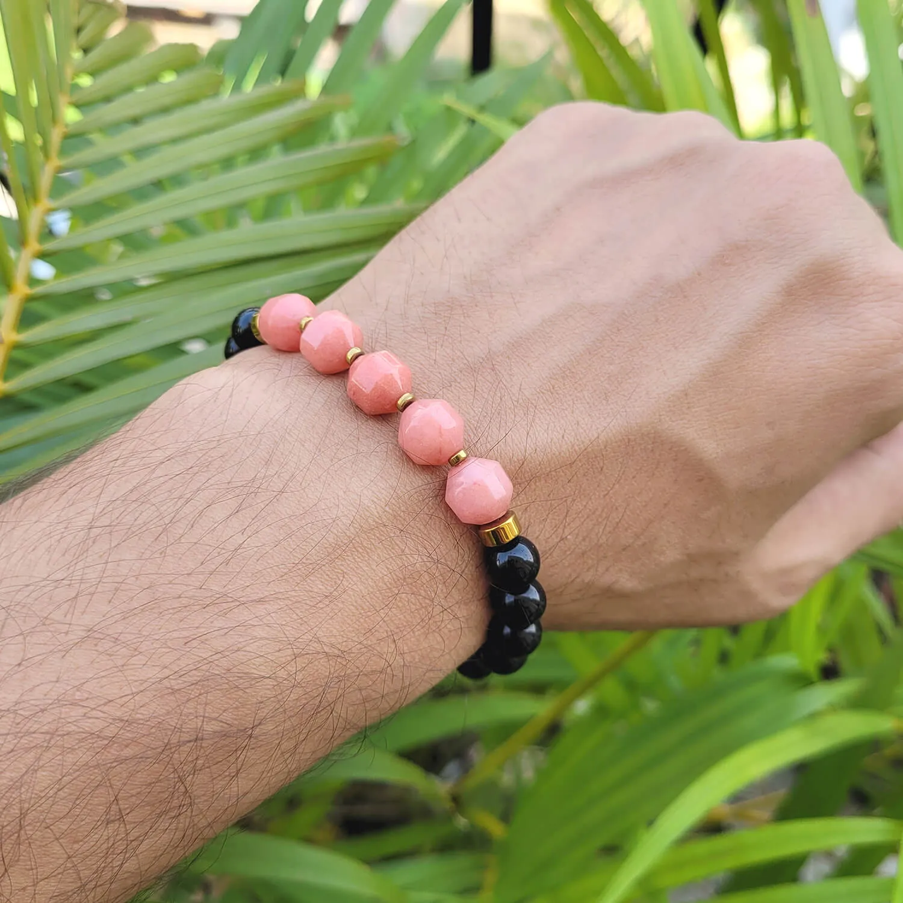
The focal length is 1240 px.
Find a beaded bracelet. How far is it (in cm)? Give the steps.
Pixel: (428, 448)
Edge pixels: (292, 294), (542, 635)
Span in pixels = sqrt((542 - 292)**2 + (635 - 294)**2) = 423 px
Physical span ~ 6.6 cm
Depth = focal length * physical span / span in pixels = 1240 * 6.6 / 423 = 19.3 cm
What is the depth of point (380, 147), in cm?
23.2
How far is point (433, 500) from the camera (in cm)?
19.5
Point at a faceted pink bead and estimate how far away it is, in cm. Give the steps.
Pixel: (478, 490)
Edge pixels: (445, 484), (510, 496)
Span in pixels = sqrt((510 - 445)**2 + (496 - 484)**2) = 66 px
Physical span ~ 1.0 cm
Depth = focal length * physical span / span in pixels = 1240 * 1.0 / 66 = 18.8 cm
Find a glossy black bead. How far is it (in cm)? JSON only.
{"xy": [512, 564], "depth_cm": 19.1}
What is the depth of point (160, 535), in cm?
18.6
